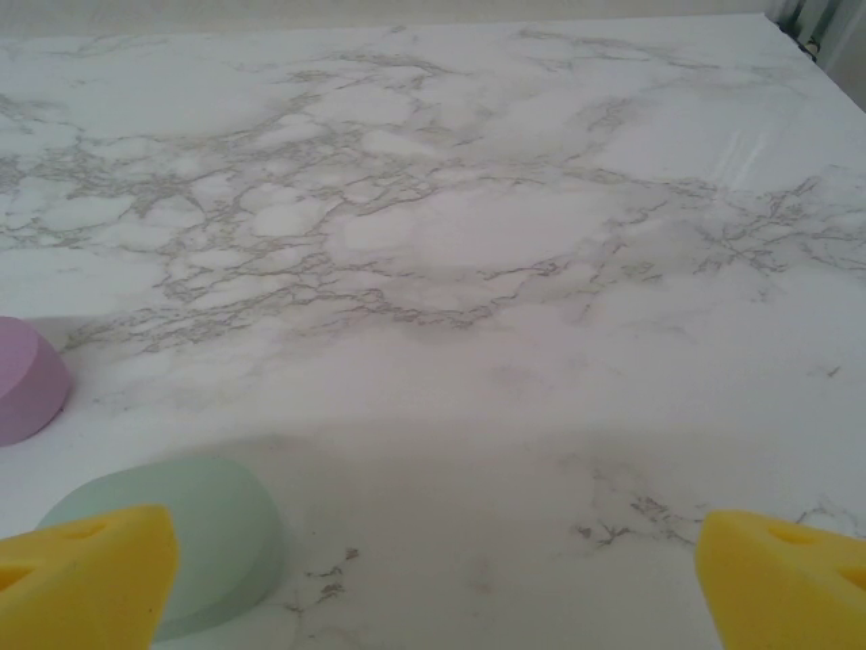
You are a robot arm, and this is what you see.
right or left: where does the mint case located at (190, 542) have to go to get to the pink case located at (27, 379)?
Left.

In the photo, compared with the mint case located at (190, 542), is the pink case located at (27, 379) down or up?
Up.

